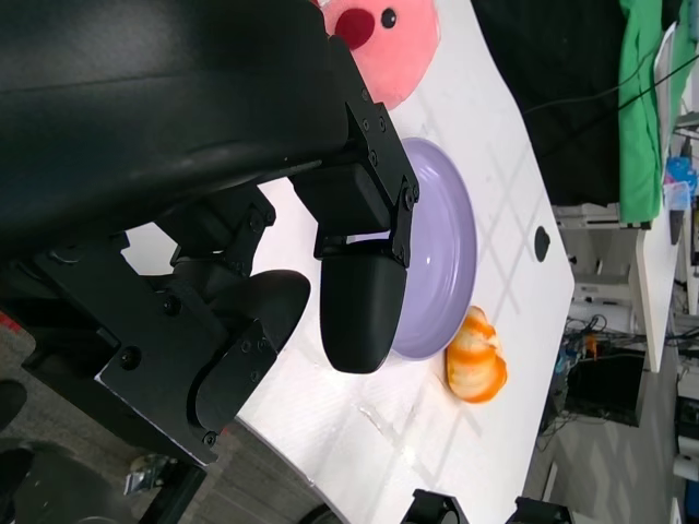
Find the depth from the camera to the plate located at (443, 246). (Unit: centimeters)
Approximately 45.8 cm.
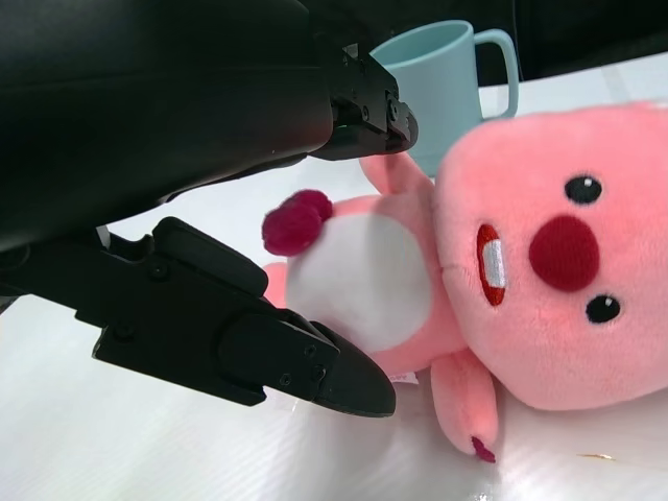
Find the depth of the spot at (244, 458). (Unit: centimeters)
Approximately 20.2 cm.
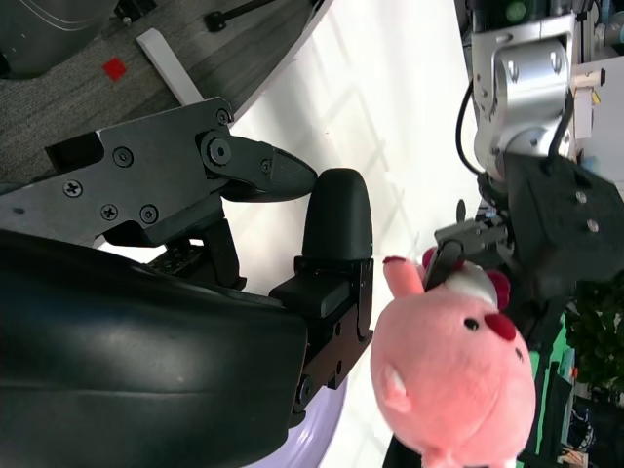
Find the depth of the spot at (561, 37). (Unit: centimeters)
Approximately 24.4 cm.
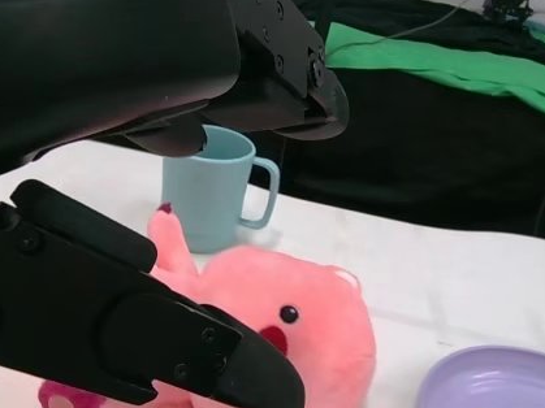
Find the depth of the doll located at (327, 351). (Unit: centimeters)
Approximately 26.7 cm.
